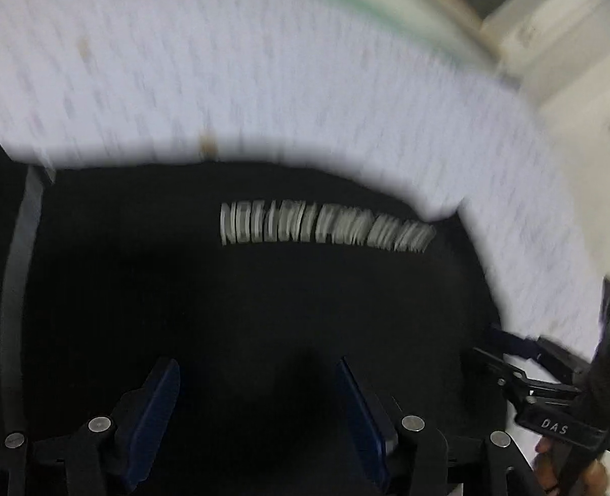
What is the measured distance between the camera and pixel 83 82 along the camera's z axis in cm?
23.0

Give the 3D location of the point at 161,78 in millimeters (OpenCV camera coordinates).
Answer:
(-149, -191, 281)

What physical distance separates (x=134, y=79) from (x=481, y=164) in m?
0.635

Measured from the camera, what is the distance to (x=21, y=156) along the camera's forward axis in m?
0.178

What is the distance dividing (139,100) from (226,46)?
0.162 m

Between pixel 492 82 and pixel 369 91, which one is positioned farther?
pixel 492 82

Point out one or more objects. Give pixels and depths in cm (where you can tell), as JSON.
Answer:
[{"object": "black garment", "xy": [245, 298]}, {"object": "white patterned bedsheet", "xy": [215, 54], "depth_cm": 33.3}]

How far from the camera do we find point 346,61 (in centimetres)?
47.0

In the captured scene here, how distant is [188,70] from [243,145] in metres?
0.123

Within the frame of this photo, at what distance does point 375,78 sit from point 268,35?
0.203 m

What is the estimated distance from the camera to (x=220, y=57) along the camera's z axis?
33.6 cm

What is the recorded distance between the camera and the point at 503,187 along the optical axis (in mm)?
581

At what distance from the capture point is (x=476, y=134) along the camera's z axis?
602mm

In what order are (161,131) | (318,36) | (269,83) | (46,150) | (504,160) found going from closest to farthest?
(46,150) < (161,131) < (269,83) < (318,36) < (504,160)

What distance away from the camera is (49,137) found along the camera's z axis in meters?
0.197

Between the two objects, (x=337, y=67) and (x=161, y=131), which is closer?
(x=161, y=131)

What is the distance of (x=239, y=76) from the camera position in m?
0.340

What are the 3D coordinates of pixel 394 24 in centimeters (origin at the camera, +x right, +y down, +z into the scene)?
(23.1, -53.4, 58.8)
